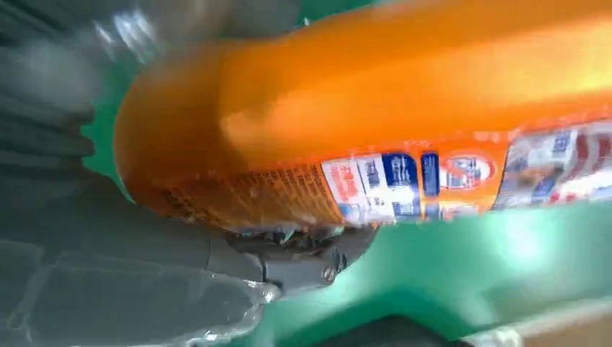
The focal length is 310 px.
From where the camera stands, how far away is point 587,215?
1.100 ft

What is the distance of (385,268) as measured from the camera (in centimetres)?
36.9

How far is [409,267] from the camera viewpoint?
1.225 ft
